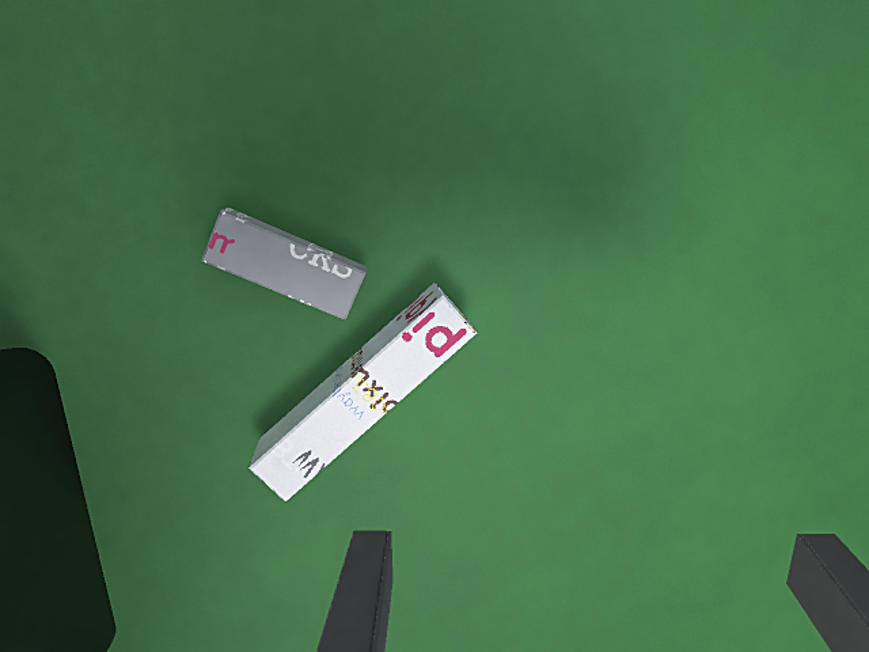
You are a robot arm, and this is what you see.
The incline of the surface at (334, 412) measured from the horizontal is 0 degrees.
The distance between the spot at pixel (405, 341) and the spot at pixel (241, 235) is 63mm.
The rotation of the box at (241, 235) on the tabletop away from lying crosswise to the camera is 24 degrees.
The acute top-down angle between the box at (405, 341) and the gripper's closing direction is 41 degrees.
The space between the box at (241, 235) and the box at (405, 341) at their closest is 14mm.
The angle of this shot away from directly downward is 14 degrees.
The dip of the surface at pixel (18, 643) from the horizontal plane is 90 degrees.
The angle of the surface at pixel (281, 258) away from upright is 90 degrees.
